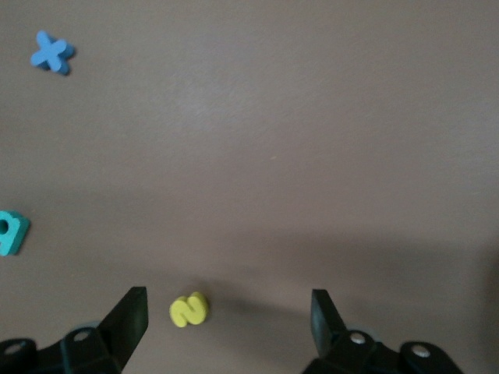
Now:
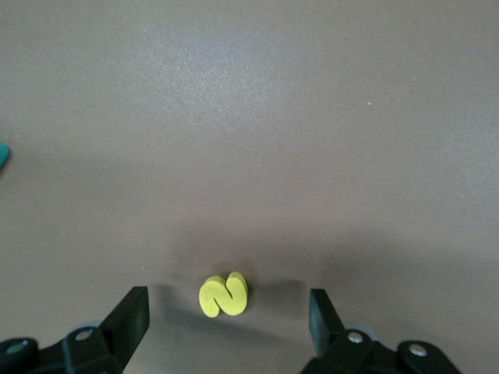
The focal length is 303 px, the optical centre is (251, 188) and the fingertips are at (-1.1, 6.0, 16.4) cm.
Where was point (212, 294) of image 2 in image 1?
[179, 310]
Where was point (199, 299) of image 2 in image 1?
[171, 314]
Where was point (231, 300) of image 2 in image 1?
[193, 313]
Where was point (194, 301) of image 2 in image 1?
[167, 315]
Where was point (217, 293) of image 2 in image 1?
[182, 309]
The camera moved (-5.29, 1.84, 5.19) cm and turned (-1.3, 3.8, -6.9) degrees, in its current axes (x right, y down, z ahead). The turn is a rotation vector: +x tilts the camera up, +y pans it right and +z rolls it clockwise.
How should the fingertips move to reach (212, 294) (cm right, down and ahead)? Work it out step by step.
In image 1: (179, 310)
Lens distortion: small
Corrected for the turn = (179, 310) rotated by (1.3, -3.8, 6.9) degrees = (144, 294)
Disparity in x = 144 - 212 = -68 px
Pixels from centre = 144 - 251 = -107 px
Depth = (focal length × move right - pixels from centre × move ahead) / disparity = (303 × (-5.29) - (-107) × 5.19) / (-68) = (-1602.87 - (-555.33)) / (-68) = -1047.54 / (-68) = 15.4 cm
Right of the camera = (x - centre x) × depth / focal length = (212 - 251) × 15.4 / 303 = -2.0 cm
Down from the camera = (y - centre y) × depth / focal length = (294 - 188) × 15.4 / 303 = 5.4 cm
Offset = (right, down, depth) - fingertips = (-2.0, 5.4, 15.4) - (-1.1, 6.0, 16.4) = (-0.9, -0.6, -1.0) cm
Between the fingers? yes
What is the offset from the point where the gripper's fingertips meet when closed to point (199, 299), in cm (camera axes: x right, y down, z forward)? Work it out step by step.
In image 1: (171, 314)
Lens distortion: small
Corrected for the turn = (171, 314) rotated by (1.3, -3.8, 6.9) degrees = (135, 297)
Disparity in x = 135 - 199 = -64 px
Pixels from centre = 135 - 251 = -116 px
Depth = (focal length × move right - pixels from centre × move ahead) / disparity = (303 × (-5.29) - (-116) × 5.19) / (-64) = (-1602.87 - (-602.04)) / (-64) = -1000.83 / (-64) = 15.6 cm
Right of the camera = (x - centre x) × depth / focal length = (199 - 251) × 15.6 / 303 = -2.7 cm
Down from the camera = (y - centre y) × depth / focal length = (299 - 188) × 15.6 / 303 = 5.7 cm
Offset = (right, down, depth) - fingertips = (-2.7, 5.7, 15.6) - (-1.1, 6.0, 16.4) = (-1.6, -0.3, -0.8) cm
Between the fingers? yes
